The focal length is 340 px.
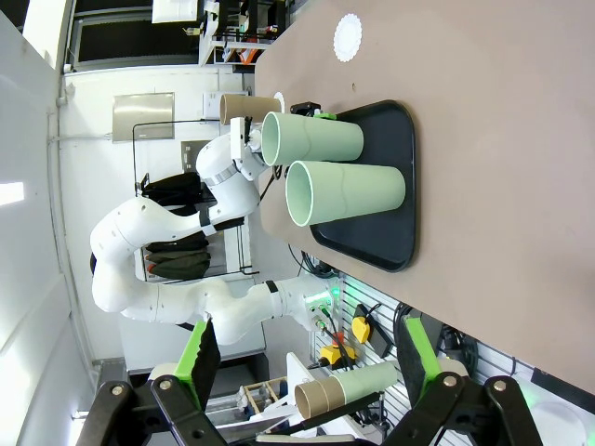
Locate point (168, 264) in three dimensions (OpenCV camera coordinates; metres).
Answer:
(-1.497, 0.373, 3.662)

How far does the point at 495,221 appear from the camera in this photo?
339mm

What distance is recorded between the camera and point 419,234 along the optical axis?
0.462 metres

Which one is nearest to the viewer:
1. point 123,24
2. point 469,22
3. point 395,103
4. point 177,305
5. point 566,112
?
point 566,112

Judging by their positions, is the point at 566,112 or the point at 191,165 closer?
the point at 566,112

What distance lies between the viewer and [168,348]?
401.4 cm

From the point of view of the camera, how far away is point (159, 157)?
383.3 cm

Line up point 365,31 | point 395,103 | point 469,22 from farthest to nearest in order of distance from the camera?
point 365,31 → point 395,103 → point 469,22

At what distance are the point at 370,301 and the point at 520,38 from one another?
709 millimetres

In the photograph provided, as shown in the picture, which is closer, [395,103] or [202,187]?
[395,103]

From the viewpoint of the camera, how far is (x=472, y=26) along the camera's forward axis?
0.310 metres

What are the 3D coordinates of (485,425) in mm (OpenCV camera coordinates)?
(66, 68, 93)

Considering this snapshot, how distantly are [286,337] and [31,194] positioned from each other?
10.721 feet

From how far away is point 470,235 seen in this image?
0.376 m

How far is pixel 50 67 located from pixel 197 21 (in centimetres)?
198.8

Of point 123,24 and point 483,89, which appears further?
point 123,24

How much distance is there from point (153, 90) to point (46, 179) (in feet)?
5.629

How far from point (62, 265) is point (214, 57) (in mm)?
3081

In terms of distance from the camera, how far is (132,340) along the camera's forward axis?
3.863m

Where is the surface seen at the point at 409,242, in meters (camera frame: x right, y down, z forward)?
(0.162, 0.015, 0.479)

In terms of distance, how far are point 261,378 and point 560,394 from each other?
4.914 m

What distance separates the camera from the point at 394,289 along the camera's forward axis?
52.8 cm

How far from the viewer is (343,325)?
963mm
